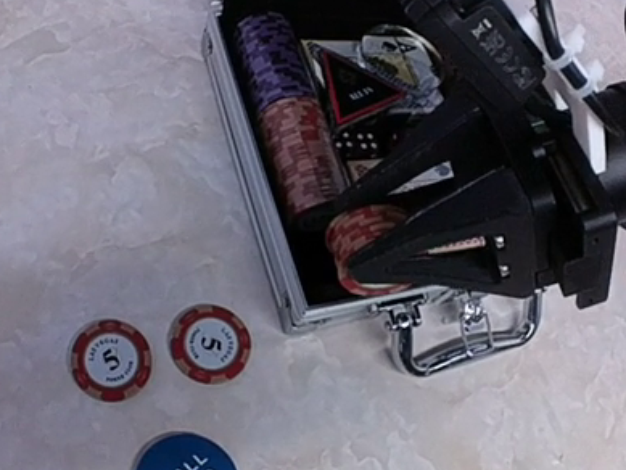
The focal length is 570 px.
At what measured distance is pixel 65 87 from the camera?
0.318 m

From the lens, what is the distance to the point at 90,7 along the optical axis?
35.4 centimetres

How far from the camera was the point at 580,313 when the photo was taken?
35.9 centimetres

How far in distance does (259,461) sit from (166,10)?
0.985ft

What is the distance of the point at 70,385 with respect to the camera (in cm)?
24.4

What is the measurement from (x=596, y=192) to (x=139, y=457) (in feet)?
0.727

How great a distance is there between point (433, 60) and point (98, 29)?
0.748ft

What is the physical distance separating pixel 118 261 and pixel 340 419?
0.139 meters

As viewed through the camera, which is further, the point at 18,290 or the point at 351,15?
the point at 351,15

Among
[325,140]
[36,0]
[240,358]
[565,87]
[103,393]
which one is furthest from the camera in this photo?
[36,0]

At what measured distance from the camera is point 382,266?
0.230 meters

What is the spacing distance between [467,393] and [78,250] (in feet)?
0.742

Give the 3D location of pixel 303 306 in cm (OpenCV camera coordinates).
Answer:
(-0.5, 3.3, 26.4)

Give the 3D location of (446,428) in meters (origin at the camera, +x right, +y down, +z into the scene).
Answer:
(0.073, 0.105, 0.292)

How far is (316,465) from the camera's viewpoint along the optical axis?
26.2 cm

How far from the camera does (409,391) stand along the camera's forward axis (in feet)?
0.969

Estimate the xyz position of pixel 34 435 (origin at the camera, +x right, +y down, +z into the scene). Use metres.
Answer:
(-0.129, 0.089, 0.228)

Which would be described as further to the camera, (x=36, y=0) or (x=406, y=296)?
(x=36, y=0)

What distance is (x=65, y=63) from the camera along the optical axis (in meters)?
0.326

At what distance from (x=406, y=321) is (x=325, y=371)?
1.92 inches

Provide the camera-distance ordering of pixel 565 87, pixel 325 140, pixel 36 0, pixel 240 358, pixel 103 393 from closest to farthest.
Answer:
pixel 565 87 < pixel 103 393 < pixel 240 358 < pixel 325 140 < pixel 36 0

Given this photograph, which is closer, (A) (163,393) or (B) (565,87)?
(B) (565,87)

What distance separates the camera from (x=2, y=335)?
0.244 metres
